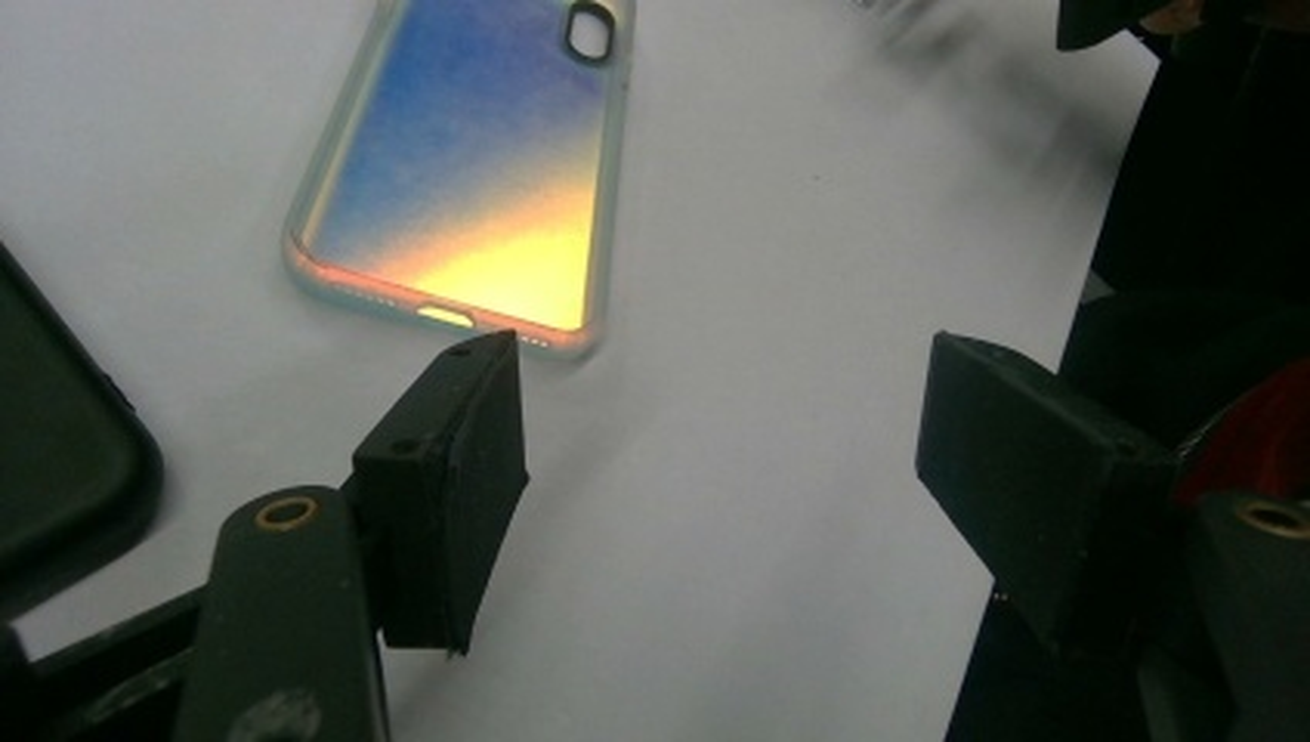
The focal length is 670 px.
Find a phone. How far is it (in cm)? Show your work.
Pixel: (452, 221)
Endpoints: (319, 148), (617, 180)
Size in pixels = √((617 - 319)² + (180 - 148)²) = 300 px
Actual size ≈ 8.0 cm
Depth = focal length × actual size / size in pixels = 670 × 8.0 / 300 = 17.9 cm
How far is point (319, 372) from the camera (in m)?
0.143
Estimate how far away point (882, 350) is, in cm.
21.6
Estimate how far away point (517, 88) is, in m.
0.203
